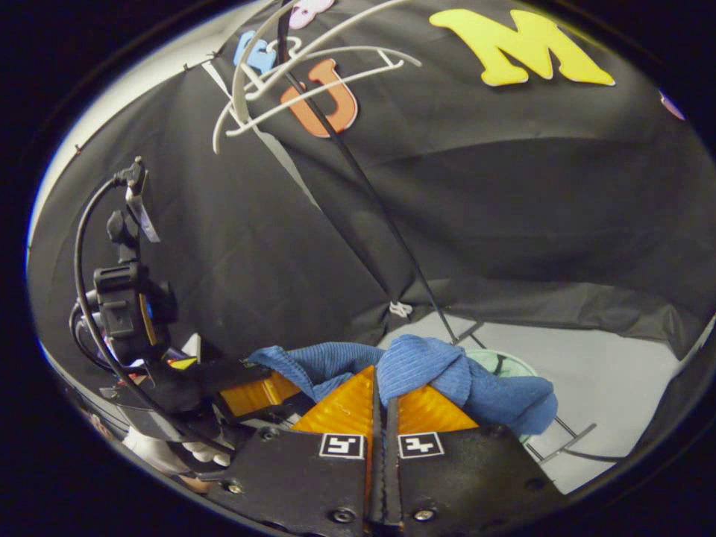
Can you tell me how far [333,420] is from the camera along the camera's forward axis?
0.082 metres

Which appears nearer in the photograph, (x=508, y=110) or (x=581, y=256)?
(x=508, y=110)

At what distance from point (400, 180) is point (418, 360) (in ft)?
1.708

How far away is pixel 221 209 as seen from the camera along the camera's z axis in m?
0.820

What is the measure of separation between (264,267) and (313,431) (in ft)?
3.237

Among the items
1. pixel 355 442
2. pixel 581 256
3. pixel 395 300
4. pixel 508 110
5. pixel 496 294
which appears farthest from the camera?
pixel 395 300

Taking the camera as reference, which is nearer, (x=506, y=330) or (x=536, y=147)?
(x=536, y=147)

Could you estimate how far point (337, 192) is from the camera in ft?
2.166

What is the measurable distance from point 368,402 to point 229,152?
2.791 ft

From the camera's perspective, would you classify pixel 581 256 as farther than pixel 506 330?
No

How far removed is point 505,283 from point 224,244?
1.055 metres

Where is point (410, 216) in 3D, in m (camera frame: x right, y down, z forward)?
(0.135, -0.154, 0.599)

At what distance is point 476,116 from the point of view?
0.361 m

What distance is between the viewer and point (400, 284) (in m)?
0.857

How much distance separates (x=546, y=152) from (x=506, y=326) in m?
0.719

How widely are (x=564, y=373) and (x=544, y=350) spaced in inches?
5.32

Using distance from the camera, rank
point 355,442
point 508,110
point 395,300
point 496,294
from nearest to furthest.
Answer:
point 355,442 → point 508,110 → point 496,294 → point 395,300

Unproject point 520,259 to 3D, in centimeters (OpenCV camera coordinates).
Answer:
(44.0, -3.0, 54.3)

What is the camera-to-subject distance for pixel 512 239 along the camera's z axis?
20.11 inches

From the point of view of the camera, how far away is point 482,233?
541 millimetres

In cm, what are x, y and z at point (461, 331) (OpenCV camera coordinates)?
(41.2, 28.8, 86.9)

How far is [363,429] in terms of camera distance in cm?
7.6

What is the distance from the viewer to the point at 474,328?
0.844 meters
